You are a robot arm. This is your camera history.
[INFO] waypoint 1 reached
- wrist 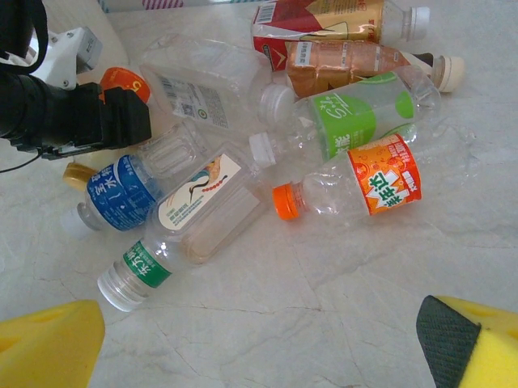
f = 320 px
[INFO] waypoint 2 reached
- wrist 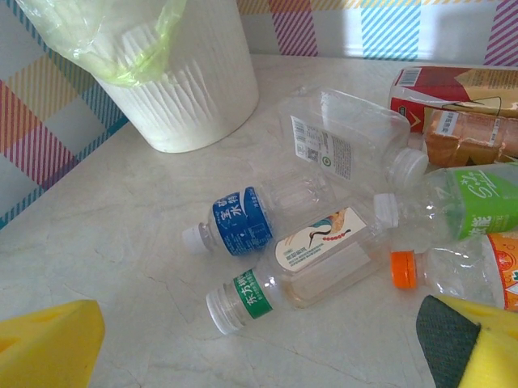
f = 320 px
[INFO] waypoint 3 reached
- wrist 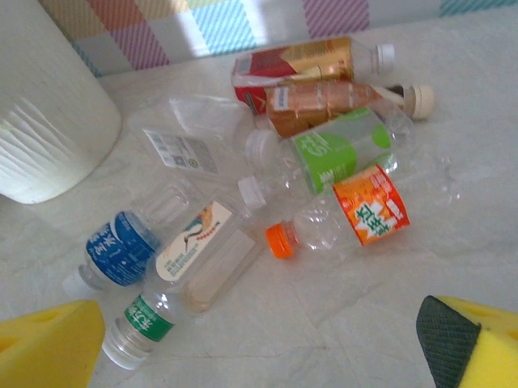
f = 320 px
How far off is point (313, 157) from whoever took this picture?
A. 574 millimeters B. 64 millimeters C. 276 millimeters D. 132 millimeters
C. 276 millimeters
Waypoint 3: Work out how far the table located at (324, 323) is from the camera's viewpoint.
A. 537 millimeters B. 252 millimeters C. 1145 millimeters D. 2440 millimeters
B. 252 millimeters
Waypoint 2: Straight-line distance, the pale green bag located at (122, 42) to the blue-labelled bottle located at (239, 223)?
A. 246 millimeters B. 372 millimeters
A. 246 millimeters
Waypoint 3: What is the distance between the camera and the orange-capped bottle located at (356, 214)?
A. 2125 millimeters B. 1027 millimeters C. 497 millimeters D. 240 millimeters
D. 240 millimeters
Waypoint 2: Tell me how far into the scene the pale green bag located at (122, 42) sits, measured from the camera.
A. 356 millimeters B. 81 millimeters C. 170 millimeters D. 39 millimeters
A. 356 millimeters
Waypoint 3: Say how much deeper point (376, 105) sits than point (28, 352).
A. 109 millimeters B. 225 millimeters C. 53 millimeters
B. 225 millimeters
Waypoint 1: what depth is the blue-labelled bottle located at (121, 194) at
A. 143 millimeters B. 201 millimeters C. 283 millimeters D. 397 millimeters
C. 283 millimeters
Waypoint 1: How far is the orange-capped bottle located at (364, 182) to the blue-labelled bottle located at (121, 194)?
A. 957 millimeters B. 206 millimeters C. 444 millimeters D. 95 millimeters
B. 206 millimeters
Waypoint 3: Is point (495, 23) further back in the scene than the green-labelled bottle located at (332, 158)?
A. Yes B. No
A. Yes
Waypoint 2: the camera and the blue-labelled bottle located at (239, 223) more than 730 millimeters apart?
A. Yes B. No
B. No
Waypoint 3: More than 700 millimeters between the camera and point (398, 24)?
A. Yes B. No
B. No
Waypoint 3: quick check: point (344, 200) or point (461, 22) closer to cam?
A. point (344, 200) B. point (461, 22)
A. point (344, 200)
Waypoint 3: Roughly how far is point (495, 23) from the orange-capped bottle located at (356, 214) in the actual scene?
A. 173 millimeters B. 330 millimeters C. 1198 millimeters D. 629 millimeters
B. 330 millimeters
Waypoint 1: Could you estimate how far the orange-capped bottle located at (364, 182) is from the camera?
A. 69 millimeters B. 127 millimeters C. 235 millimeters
C. 235 millimeters
